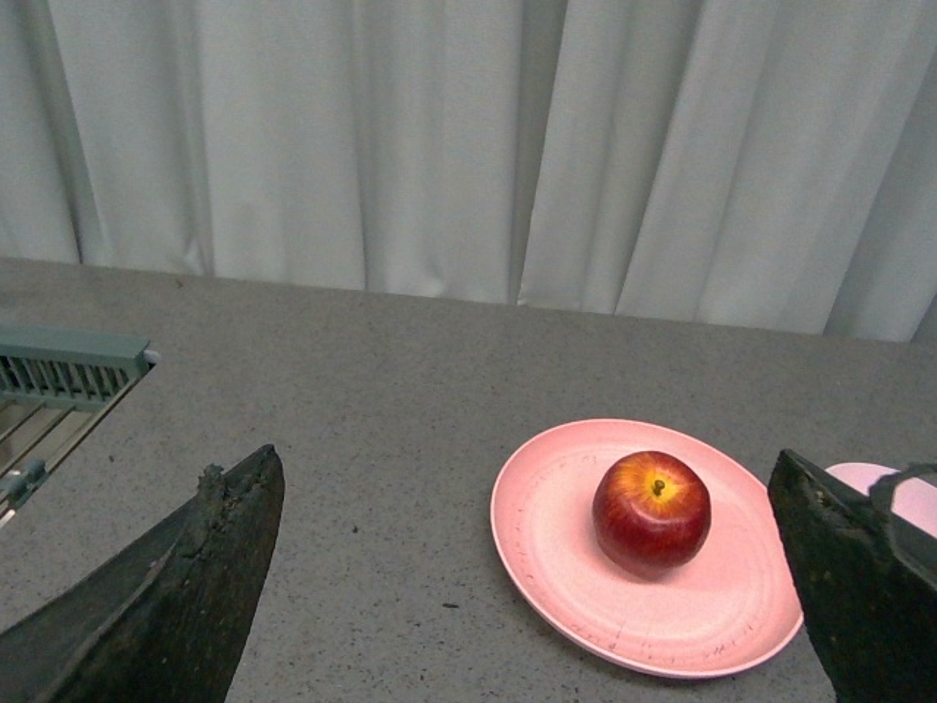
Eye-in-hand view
1. how far is the hand from the plate @ (723, 611) at the finger tips
37.0 centimeters.
2. How far is the apple from my fingertips?
31.1 centimeters.
